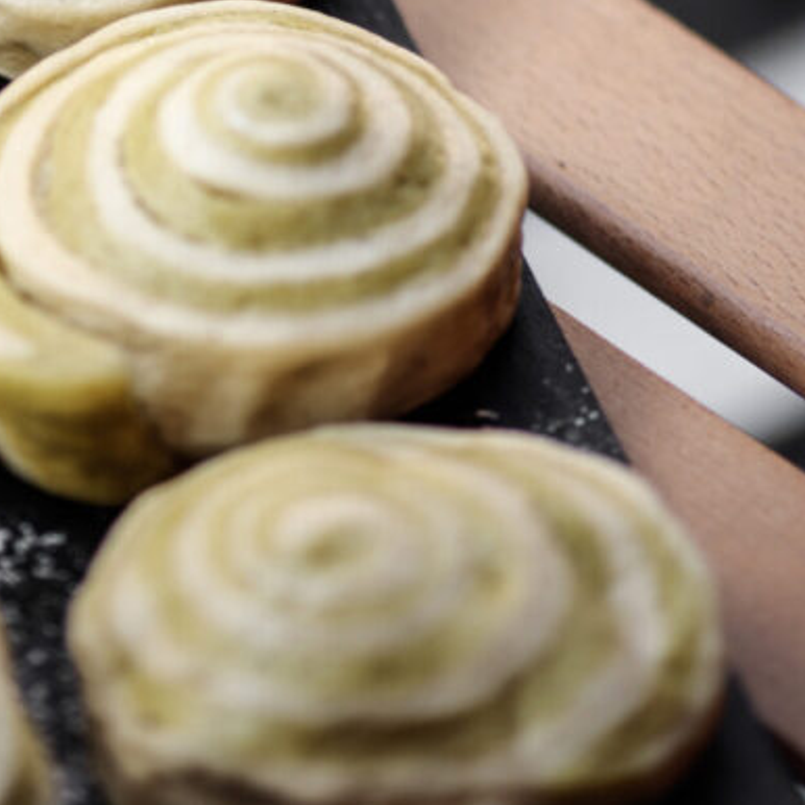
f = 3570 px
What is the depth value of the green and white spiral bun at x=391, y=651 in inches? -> approximately 15.7 in
